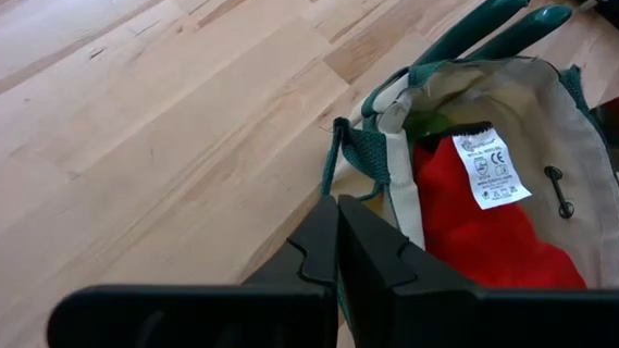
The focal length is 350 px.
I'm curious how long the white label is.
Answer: around 3.5 centimetres
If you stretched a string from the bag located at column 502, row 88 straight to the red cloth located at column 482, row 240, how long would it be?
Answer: around 9.8 centimetres
